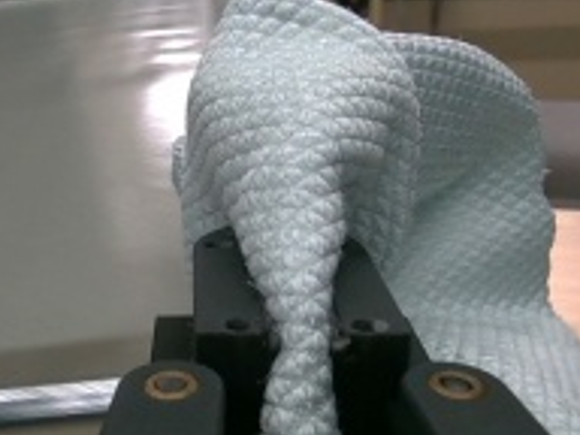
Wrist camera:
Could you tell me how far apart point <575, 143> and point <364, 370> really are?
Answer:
Point <575, 143> and point <364, 370> sit about 90.6 in from each other.
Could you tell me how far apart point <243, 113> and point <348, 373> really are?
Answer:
Point <243, 113> and point <348, 373> sit about 1.9 in from each other.
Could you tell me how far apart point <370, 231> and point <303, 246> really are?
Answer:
Point <370, 231> and point <303, 246> sit about 1.0 in from each other.
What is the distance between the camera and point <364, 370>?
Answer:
The depth at point <364, 370> is 3.1 in.
